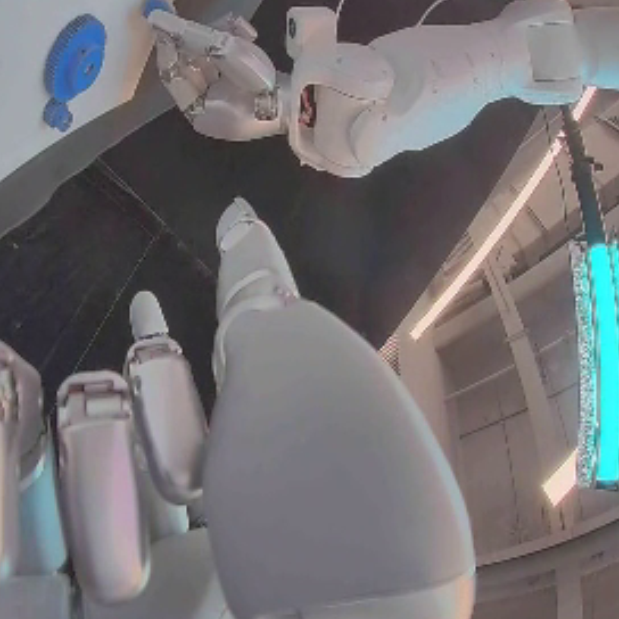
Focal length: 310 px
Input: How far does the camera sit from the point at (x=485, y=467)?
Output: 234.7 cm from the camera.
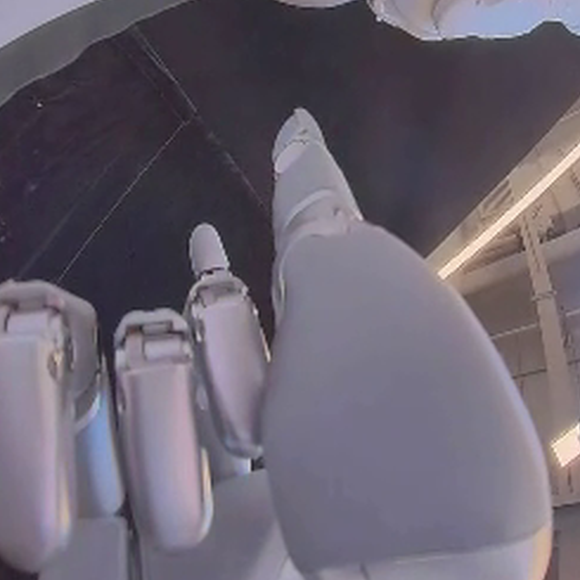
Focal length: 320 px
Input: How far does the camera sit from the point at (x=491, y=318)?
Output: 261.6 cm from the camera.
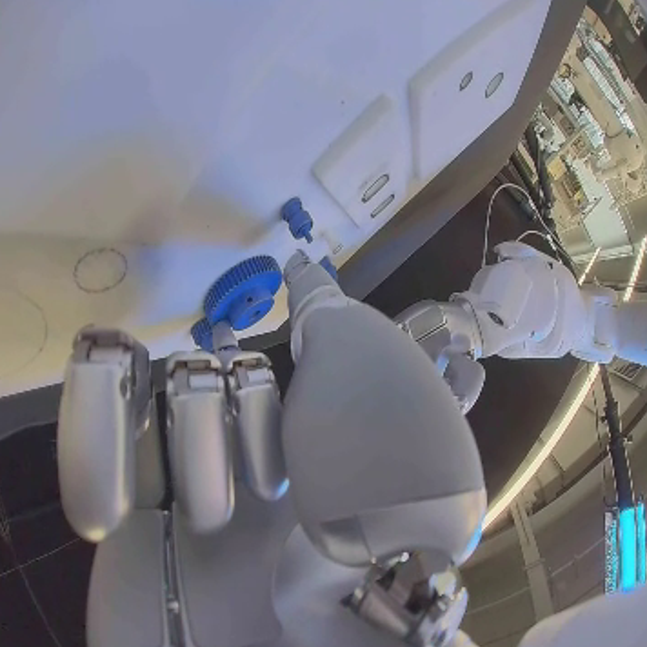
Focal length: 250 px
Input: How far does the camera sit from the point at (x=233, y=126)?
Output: 7.3 cm from the camera.
